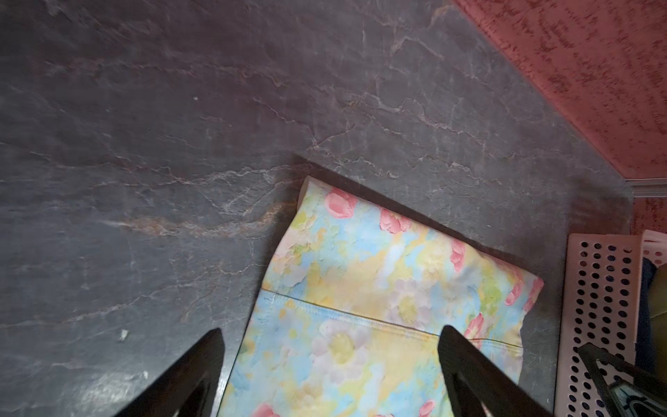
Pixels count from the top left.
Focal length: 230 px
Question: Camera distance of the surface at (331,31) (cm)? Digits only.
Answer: 20.6

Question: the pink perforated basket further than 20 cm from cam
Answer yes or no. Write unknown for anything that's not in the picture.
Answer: yes

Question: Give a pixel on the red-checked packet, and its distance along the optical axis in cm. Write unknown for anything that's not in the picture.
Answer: unknown

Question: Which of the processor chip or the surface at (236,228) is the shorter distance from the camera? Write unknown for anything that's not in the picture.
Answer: unknown

